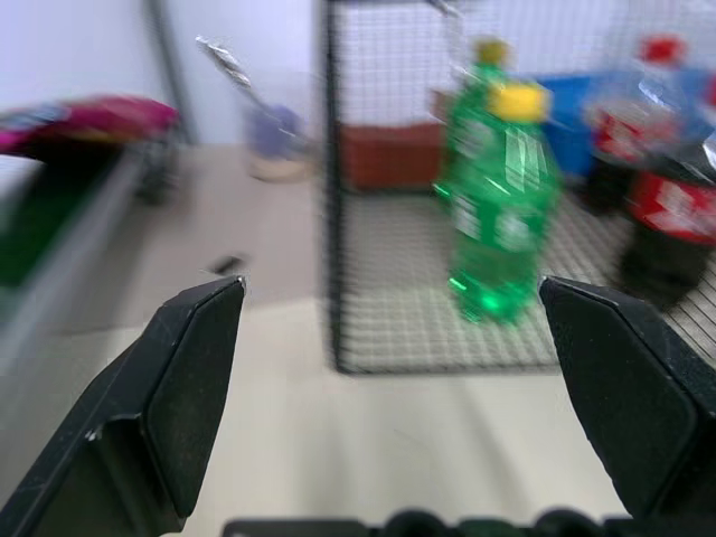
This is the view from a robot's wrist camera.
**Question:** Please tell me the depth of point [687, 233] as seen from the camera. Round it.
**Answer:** The depth is 27 cm.

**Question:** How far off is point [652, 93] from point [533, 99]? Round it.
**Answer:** Looks like 20 cm.

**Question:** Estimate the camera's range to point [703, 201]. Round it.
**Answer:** It's roughly 26 cm from the lens.

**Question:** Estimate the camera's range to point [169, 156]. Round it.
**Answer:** Point [169, 156] sits about 50 cm away.

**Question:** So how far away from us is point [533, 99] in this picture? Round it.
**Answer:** 24 cm, roughly.

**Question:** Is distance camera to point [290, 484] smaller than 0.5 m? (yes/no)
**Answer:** yes

